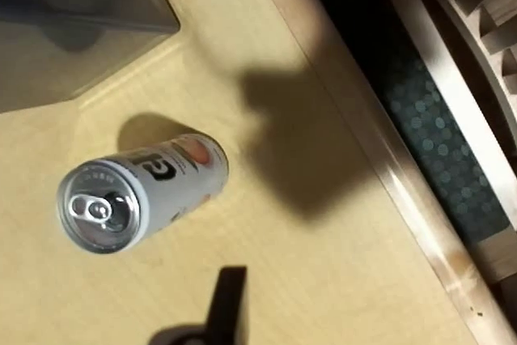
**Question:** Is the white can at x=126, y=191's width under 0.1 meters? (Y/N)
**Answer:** Y

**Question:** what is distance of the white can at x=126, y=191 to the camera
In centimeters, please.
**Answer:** approx. 34.1 centimeters

